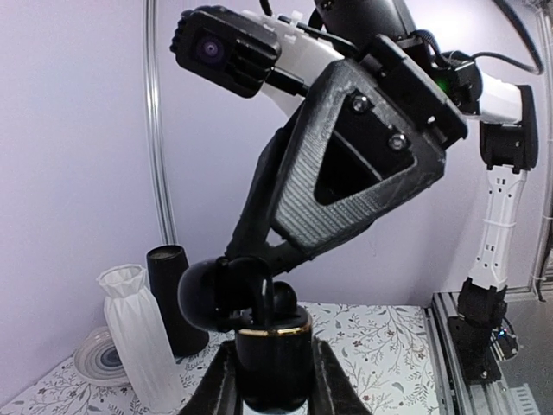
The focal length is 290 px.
**Kindly provide the distance between the point at (73,287) and the point at (422,142). (Unit: millimeters) Use a full sentence.**
The estimated distance from the point at (422,142) to the point at (73,287) is 676 mm.

**I want to know how far the point at (73,287) is from the camera. (Unit: millimeters) Use a full sentence.**
From the lens, the point at (73,287) is about 519 mm away.

**What's farther from the viewpoint: the point at (422,142) or the point at (160,93)? Use a full sentence.**
Out of the point at (422,142) and the point at (160,93), the one further from the camera is the point at (160,93).

**What depth would a depth sensor at the camera report for the point at (380,171) in millimeters? Use a full sentence.**
The point at (380,171) lies at roughly 114 mm from the camera.

